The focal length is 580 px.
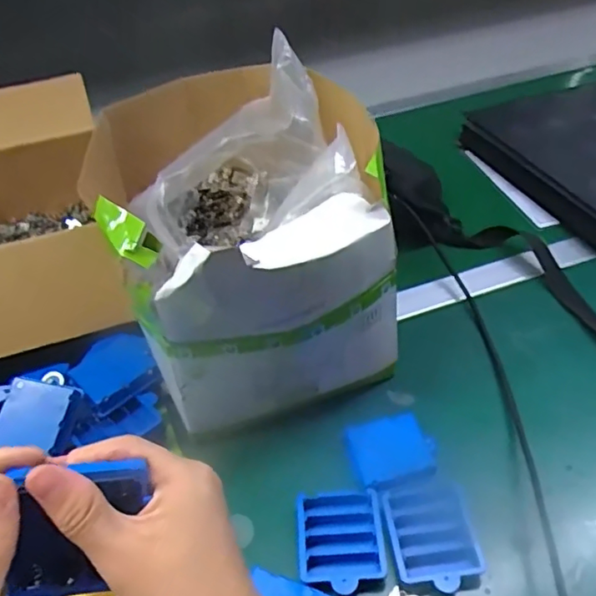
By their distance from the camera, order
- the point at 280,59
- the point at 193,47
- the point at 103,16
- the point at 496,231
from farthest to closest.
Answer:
the point at 193,47 → the point at 103,16 → the point at 496,231 → the point at 280,59

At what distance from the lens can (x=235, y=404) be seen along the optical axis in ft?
1.639

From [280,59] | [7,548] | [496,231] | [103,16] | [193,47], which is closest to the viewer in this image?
[7,548]

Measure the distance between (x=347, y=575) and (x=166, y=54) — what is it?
1399 mm

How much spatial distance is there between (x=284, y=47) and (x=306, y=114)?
64mm

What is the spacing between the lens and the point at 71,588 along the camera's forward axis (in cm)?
28.0

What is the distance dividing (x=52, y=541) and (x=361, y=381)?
12.97 inches

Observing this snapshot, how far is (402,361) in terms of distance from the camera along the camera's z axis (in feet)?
1.919

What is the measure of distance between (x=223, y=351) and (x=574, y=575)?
1.020 ft

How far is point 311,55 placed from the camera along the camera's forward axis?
6.376ft

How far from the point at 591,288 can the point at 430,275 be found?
0.571ft

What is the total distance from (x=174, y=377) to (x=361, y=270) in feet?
0.582

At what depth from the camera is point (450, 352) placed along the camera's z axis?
23.13 inches

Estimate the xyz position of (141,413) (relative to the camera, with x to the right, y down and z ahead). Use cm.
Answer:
(-14.7, 10.9, 54.5)

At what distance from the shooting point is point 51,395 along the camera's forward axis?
51.8cm

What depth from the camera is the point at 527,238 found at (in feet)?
2.208

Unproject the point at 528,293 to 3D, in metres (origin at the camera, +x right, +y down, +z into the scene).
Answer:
(0.255, -0.005, 0.638)

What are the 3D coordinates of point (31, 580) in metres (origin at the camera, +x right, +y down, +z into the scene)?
(-0.126, 0.134, 0.275)

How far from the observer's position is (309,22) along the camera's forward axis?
182.3cm

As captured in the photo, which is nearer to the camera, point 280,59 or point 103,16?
point 280,59

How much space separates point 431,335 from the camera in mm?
607

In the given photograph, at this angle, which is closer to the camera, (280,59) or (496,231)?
(280,59)

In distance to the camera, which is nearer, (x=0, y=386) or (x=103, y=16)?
(x=0, y=386)
